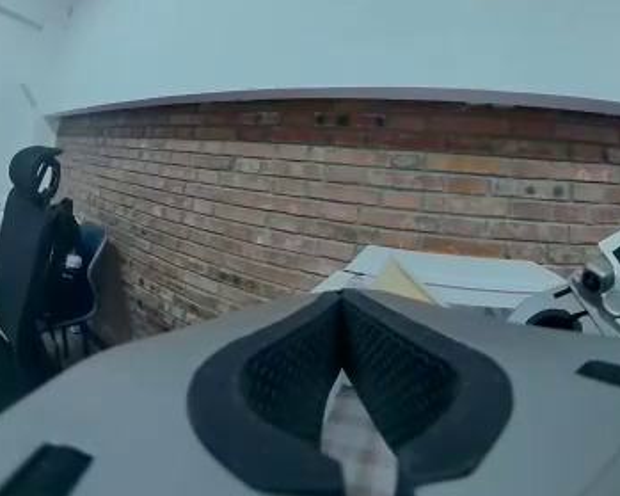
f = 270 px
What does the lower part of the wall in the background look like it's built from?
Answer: It looks like it's made of bricks.
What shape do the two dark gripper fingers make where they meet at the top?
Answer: A pointed, upside-down V
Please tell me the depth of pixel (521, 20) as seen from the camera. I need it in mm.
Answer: 398
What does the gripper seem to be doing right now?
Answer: It seems to be holding or reaching for something pale and checkered, perhaps a piece of cloth, over a grey surface.
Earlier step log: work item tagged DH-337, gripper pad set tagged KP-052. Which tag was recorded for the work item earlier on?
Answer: DH-337
